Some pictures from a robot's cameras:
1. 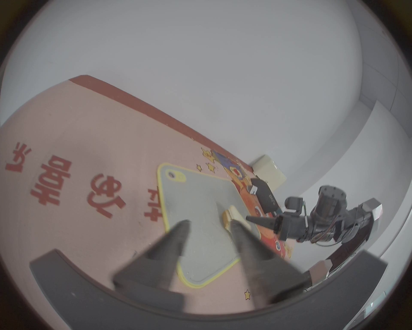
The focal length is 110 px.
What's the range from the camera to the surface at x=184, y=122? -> It's roughly 44.2cm from the lens.
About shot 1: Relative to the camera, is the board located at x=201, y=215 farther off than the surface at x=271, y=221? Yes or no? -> No.
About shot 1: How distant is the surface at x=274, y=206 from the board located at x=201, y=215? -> The distance is about 34.9cm.
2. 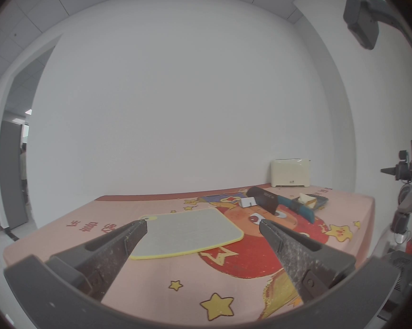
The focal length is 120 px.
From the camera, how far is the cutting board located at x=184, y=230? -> I'd estimate 27.8cm.
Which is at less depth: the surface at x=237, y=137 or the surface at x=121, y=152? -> The surface at x=121, y=152 is nearer the lens.
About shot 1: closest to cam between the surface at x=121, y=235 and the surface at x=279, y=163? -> The surface at x=121, y=235 is closest.
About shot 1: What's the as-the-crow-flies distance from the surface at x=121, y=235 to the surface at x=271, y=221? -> Estimated: 27.0cm.
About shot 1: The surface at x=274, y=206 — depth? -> That's 38.4cm.
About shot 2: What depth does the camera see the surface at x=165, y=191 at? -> Close to 65.1cm.
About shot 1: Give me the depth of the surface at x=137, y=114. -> 25.0cm from the camera.
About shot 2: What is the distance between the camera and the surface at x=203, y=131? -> Roughly 67.9cm from the viewpoint.
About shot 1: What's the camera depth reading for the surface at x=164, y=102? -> The depth is 36.0cm.
